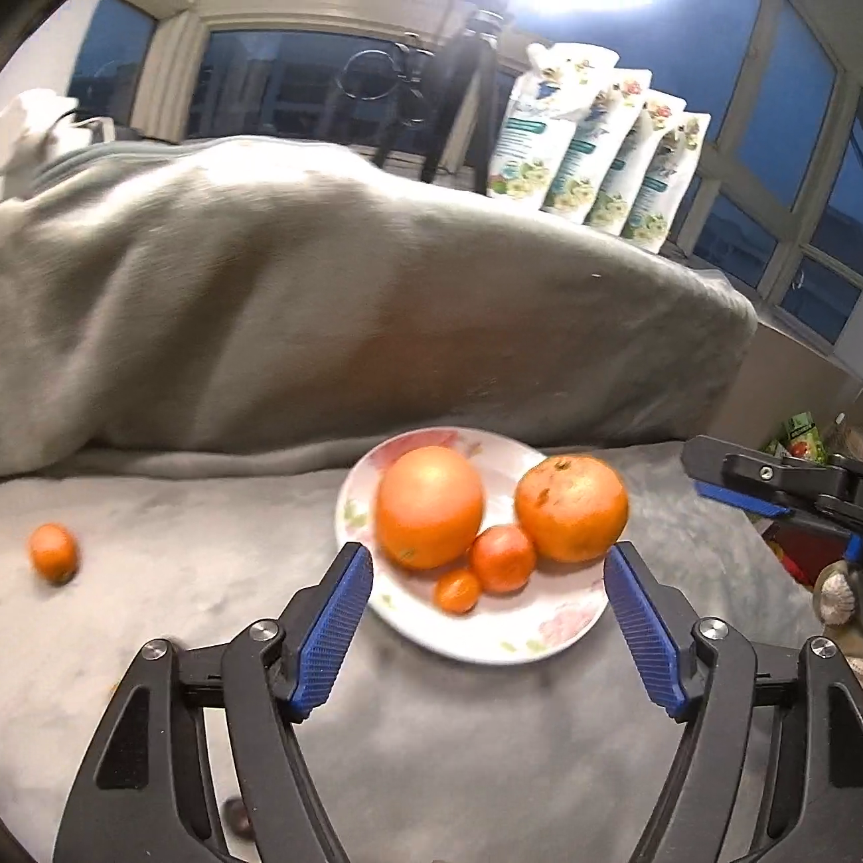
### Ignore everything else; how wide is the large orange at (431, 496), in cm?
about 6.0 centimetres

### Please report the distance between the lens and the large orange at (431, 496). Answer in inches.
about 8.3 inches

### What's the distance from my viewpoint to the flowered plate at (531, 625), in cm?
about 21.3 centimetres

